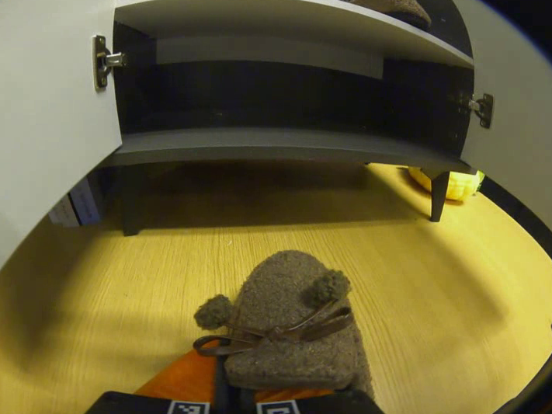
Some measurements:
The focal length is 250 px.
| point column 345, row 266 behind point column 104, row 372 (depth) | 145mm |
| farther from viewpoint point column 251, row 224 vs point column 396, row 208 | point column 396, row 208 |
| measured distance point column 345, row 266 to point column 251, row 224 | 132mm |
